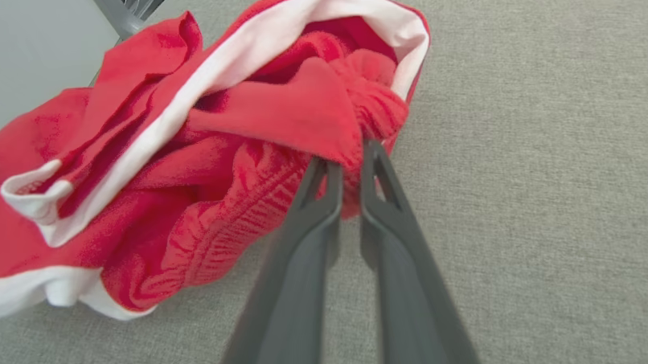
- Assess if the point at column 438, row 69 is at a larger distance from the camera than the point at column 471, row 182. Format: JSON
- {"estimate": true}
- At what distance from the camera does the cushion near column 628, row 175 appear? [centimeters] Format: JSON
- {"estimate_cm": 20.1}
- depth from camera for the red garment near column 170, row 175
[centimeters] Format: JSON
- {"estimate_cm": 14.7}
- Say the depth of the point at column 89, row 249. [centimeters] Format: JSON
- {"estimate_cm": 15.1}
- Of the point at column 550, row 100 and the point at column 170, row 178, which has the smaller depth? Format: JSON
- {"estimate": "point at column 170, row 178"}
- Estimate depth: the point at column 99, row 353. [centimeters] Format: JSON
- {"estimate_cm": 20.6}
- how far away is the point at column 10, row 222 from the camera in this shot
[centimeters] Format: JSON
- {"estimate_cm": 15.7}
